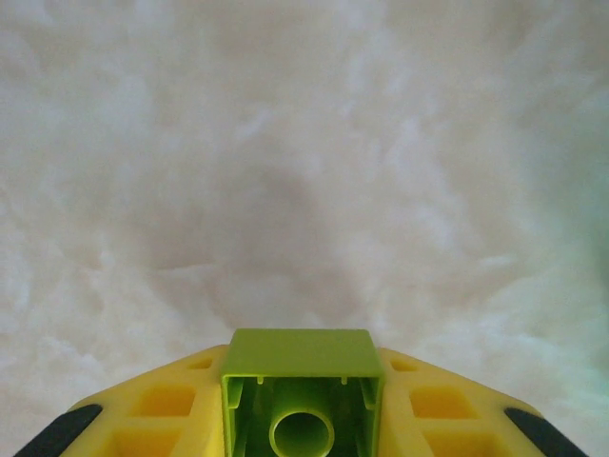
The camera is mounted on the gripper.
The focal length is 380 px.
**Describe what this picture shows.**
A yellow gripper with dark tips holds a hollow lime-green toy brick above a pale, marbled beige and white surface.

**What distance separates pixel (29, 86) from the camera?**
13.9 cm.

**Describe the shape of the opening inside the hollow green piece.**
The opening in the middle of the green piece is a round tube.

**Of the two, pixel (260, 380) and pixel (41, 337), which is closest to the camera?**
Pixel (260, 380).

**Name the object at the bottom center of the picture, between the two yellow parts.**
A green toy brick

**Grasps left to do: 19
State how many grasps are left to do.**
19 grasps

**Say which is nearer to the lens: pixel (561, 289) or the small yellow-green lego at (303, 401).**
The small yellow-green lego at (303, 401).

